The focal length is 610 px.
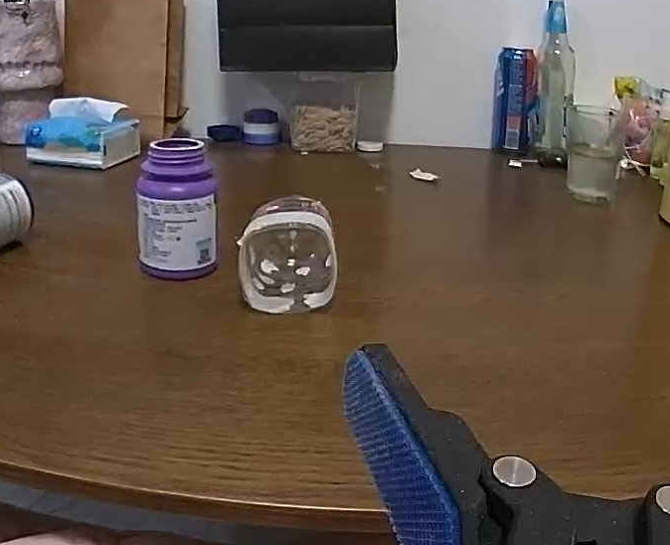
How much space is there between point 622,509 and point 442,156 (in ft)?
2.776

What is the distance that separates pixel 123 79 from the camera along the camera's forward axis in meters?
0.863

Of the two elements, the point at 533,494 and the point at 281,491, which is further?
the point at 281,491

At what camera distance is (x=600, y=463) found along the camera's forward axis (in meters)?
0.280

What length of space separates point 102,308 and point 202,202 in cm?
10.7

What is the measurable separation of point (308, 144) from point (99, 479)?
0.705 meters

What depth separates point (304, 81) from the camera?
0.850 meters

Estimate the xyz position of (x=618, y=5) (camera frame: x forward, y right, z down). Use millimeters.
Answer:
(895, 514, -416)

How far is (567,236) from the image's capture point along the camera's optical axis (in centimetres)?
58.9

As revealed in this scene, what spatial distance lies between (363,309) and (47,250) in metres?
0.276

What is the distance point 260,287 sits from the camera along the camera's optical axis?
1.335 ft

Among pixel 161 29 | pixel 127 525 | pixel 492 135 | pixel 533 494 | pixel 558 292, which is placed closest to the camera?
pixel 533 494

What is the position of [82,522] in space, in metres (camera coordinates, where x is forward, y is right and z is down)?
(0.346, -0.151, 0.167)

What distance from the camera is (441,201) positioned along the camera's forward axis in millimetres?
686

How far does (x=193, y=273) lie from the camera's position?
45.6 centimetres

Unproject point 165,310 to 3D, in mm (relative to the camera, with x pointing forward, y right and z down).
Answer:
(407, -115, 27)

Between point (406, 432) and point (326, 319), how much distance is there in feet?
1.038

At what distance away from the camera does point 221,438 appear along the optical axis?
0.288 m

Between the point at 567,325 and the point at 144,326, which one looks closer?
the point at 144,326

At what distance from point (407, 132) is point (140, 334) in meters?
0.709

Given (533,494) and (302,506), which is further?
(302,506)

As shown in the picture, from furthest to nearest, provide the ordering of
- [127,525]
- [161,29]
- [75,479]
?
[161,29], [127,525], [75,479]

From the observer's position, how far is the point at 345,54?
803 millimetres
